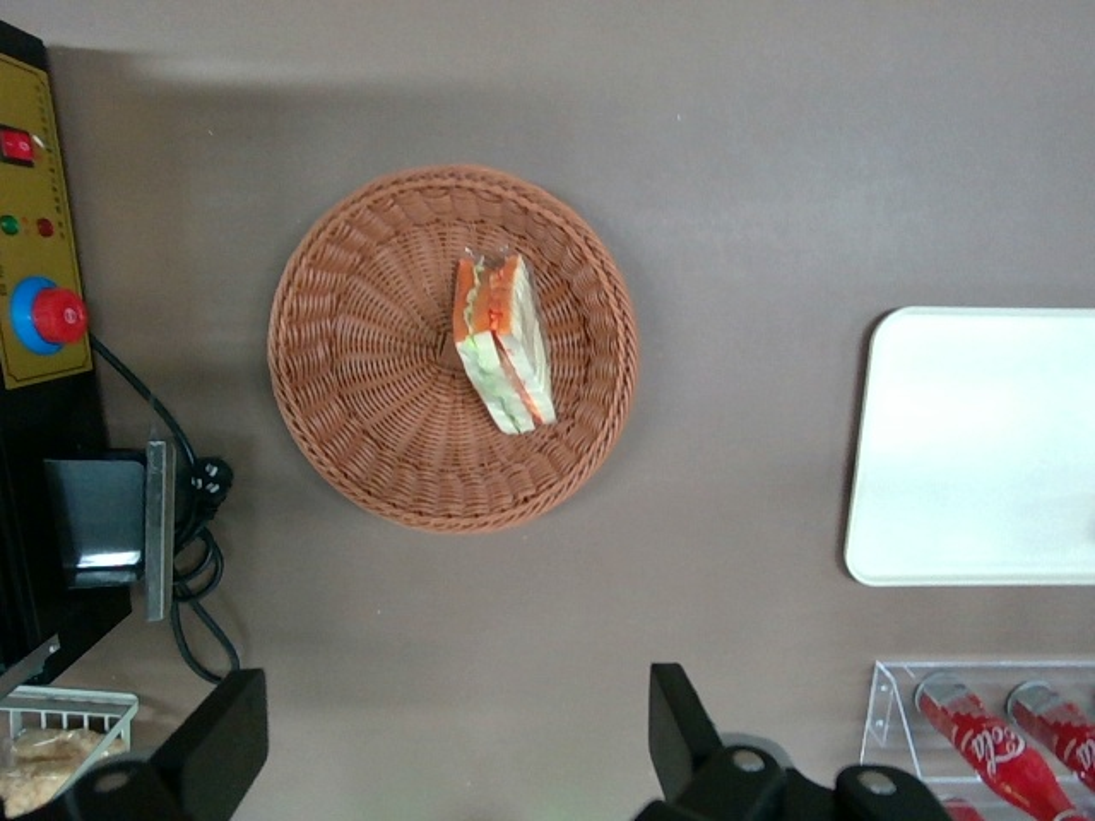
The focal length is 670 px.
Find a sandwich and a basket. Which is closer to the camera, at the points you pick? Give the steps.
Sandwich: pixel (500, 341), depth ~ 45.5 cm
Basket: pixel (344, 428), depth ~ 55.9 cm
Depths: 45.5 < 55.9
Closer to the camera: sandwich
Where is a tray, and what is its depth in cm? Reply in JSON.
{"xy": [976, 513], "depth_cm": 62.8}
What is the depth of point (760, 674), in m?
0.66
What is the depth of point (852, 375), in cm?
59.7
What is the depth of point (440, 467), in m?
0.57
